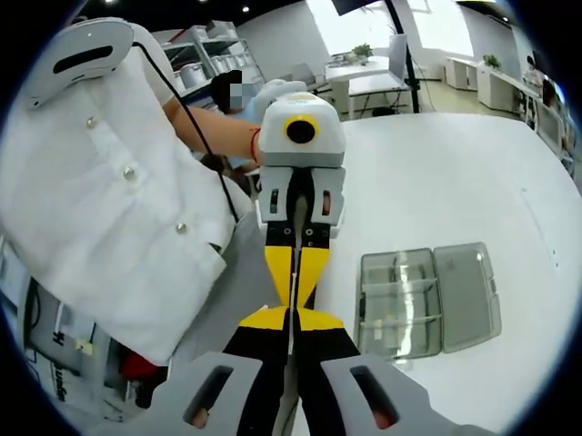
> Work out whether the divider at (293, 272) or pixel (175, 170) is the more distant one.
That would be pixel (175, 170).
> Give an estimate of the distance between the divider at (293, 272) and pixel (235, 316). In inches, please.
roughly 6.3 inches
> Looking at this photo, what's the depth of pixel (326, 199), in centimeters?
About 16.3 centimeters from the camera.
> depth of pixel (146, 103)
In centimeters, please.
That's 15.6 centimeters.
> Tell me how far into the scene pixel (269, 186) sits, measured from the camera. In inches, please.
Approximately 6.8 inches.
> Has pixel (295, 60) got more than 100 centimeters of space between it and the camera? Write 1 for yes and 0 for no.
1
